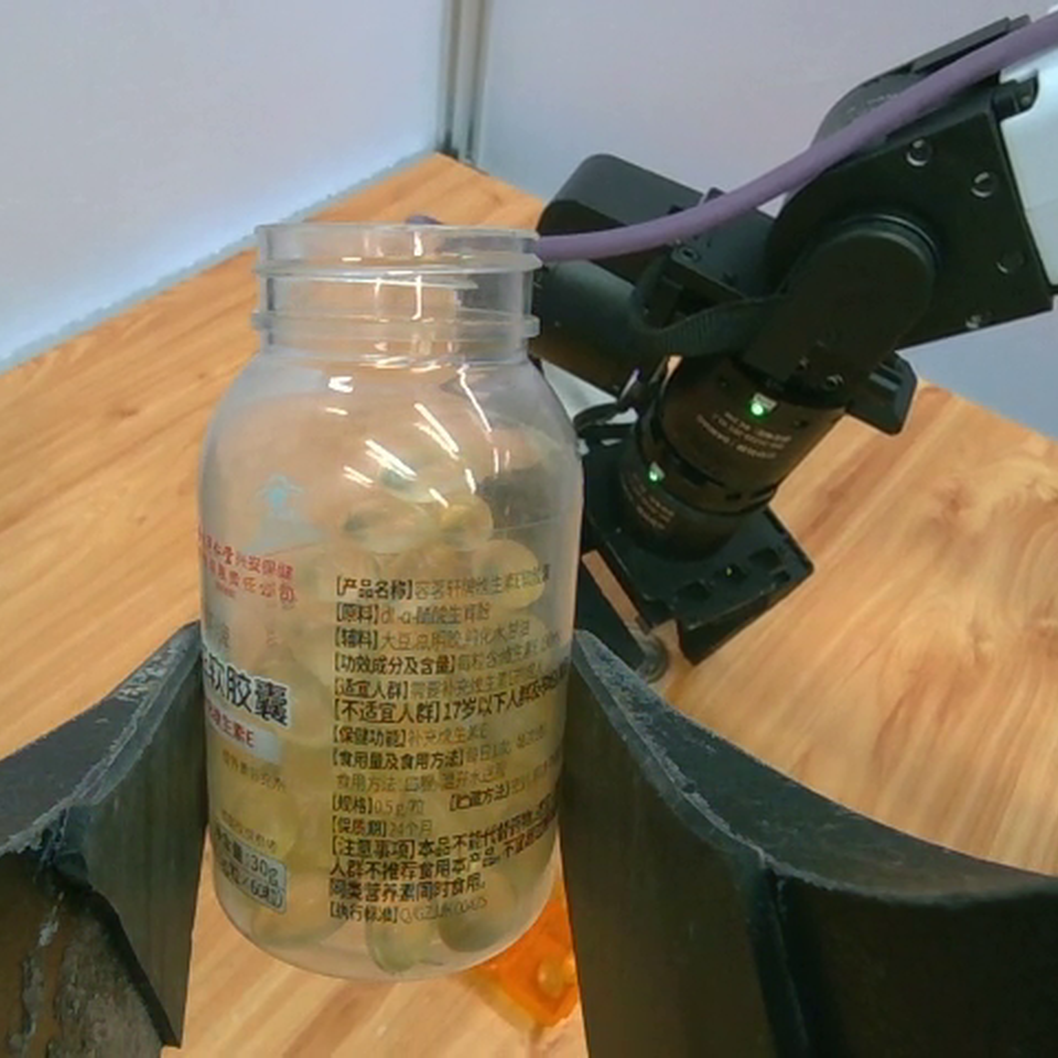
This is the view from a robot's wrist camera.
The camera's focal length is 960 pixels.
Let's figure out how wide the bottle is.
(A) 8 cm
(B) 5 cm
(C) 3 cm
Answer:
(B) 5 cm
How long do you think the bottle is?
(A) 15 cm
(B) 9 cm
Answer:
(B) 9 cm
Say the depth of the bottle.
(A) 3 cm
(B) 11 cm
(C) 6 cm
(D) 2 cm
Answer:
(B) 11 cm
